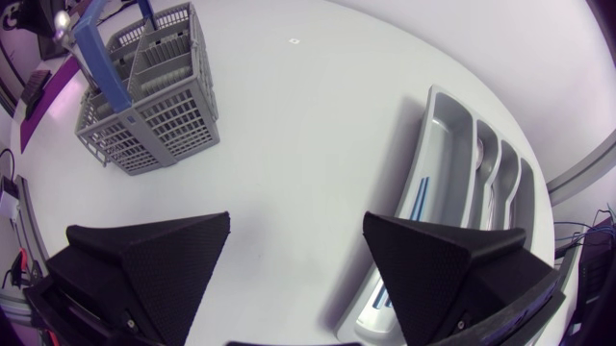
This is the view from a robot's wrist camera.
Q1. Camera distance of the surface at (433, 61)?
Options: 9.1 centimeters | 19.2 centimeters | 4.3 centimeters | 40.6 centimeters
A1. 40.6 centimeters

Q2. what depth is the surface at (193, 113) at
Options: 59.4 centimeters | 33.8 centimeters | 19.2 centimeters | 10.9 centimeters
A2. 19.2 centimeters

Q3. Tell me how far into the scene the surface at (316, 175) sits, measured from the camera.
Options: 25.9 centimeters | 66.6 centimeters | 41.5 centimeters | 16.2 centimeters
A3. 25.9 centimeters

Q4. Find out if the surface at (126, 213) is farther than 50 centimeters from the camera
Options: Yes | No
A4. No

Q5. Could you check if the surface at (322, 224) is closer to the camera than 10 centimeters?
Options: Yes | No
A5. No

